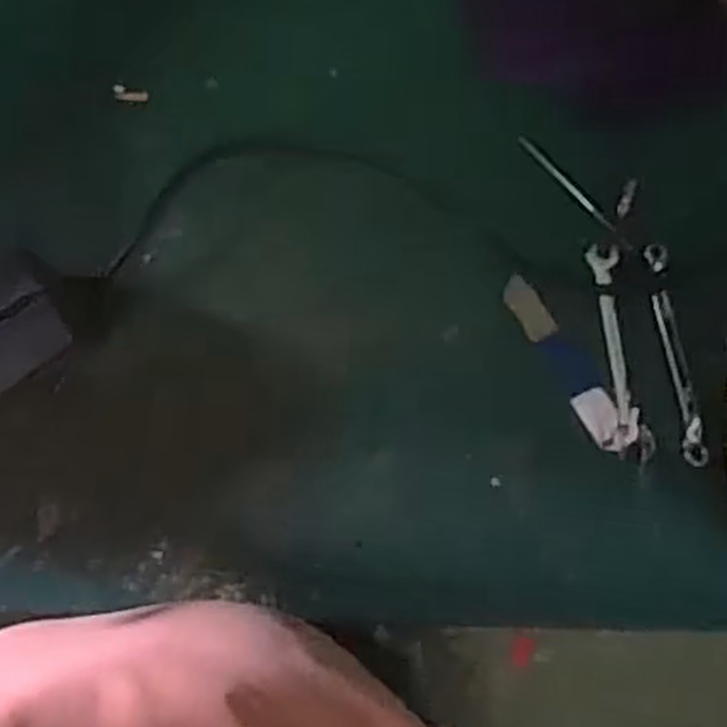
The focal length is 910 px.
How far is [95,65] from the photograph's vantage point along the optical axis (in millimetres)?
513

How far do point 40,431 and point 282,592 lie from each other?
155mm

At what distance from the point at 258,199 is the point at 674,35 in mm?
272

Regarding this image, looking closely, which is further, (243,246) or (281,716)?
(243,246)

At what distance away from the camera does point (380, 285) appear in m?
0.51

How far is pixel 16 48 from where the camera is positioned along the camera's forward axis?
50.7 centimetres

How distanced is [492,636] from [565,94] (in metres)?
0.95

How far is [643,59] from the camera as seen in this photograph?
560 mm

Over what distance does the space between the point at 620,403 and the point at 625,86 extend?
0.20m

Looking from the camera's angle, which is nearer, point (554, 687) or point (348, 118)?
point (348, 118)

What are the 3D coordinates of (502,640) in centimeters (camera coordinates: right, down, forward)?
(19.0, 38.3, 135.8)

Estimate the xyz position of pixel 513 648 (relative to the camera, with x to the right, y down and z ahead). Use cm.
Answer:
(20.5, 39.4, 136.0)

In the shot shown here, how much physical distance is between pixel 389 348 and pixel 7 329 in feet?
0.68

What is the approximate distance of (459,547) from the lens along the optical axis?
0.51m

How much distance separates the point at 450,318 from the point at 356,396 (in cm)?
6.9

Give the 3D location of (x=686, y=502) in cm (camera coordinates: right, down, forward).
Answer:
(17.1, 7.2, 51.9)

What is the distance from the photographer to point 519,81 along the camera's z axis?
58.1cm

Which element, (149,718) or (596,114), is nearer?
(149,718)

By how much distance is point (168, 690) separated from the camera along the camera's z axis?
12.73 inches

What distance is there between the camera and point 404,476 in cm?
51.2

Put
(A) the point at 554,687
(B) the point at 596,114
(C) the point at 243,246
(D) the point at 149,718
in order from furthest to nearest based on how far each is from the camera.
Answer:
1. (A) the point at 554,687
2. (B) the point at 596,114
3. (C) the point at 243,246
4. (D) the point at 149,718

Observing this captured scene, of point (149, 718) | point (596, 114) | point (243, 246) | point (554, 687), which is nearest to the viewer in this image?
point (149, 718)

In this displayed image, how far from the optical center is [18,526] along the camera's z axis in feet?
1.57
